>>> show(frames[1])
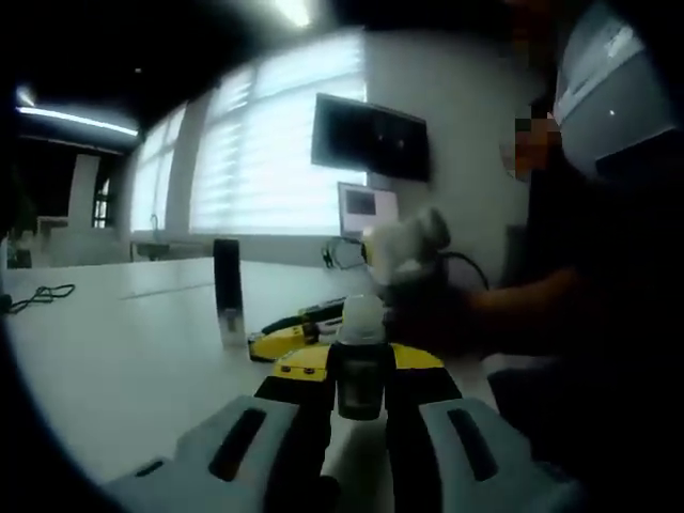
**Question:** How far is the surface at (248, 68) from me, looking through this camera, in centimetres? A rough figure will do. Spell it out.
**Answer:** One hundred sixty-two centimetres.

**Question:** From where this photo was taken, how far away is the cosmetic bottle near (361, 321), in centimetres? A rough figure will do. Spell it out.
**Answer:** Eleven centimetres.

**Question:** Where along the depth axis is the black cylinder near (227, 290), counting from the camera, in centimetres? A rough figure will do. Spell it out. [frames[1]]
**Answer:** Twenty-two centimetres.

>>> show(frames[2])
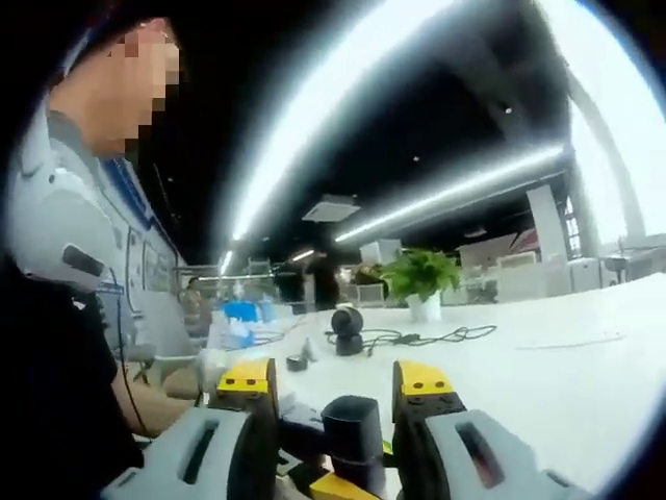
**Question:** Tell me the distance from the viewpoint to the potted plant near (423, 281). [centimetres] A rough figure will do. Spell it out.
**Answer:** Eighty-three centimetres.

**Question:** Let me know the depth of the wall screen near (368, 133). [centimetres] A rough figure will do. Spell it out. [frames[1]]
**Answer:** Ninety-eight centimetres.

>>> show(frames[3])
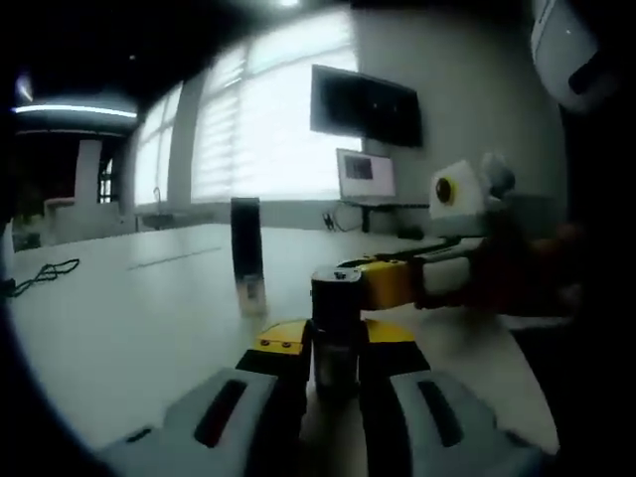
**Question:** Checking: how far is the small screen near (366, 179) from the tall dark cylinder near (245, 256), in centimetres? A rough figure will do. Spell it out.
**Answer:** Ninety-one centimetres.

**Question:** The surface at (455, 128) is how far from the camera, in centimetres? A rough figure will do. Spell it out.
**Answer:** Ninety-four centimetres.

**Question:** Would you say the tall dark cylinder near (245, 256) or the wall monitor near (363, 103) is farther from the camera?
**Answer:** The wall monitor.

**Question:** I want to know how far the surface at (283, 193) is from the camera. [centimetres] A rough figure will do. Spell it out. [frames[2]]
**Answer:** Three hundred forty-three centimetres.

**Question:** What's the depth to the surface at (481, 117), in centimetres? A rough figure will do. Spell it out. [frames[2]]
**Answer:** One hundred eighty-two centimetres.

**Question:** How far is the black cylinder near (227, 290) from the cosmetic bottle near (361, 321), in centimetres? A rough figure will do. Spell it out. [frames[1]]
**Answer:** Seventeen centimetres.

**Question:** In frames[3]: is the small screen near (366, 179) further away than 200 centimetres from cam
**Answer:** Nope.

